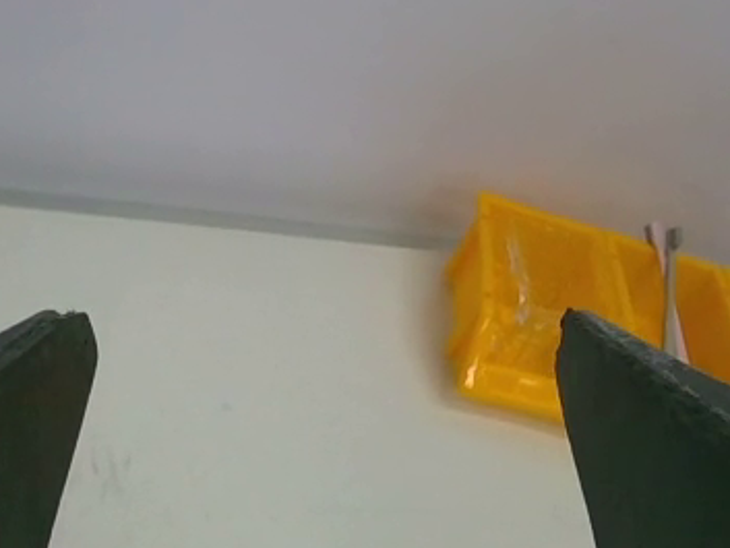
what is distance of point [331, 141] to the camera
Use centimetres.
68 cm
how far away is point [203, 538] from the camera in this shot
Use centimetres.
50 cm
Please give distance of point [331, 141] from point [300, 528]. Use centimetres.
31 cm
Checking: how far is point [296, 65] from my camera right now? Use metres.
0.61 m
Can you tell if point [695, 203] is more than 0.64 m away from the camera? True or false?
true
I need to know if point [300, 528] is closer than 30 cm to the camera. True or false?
false
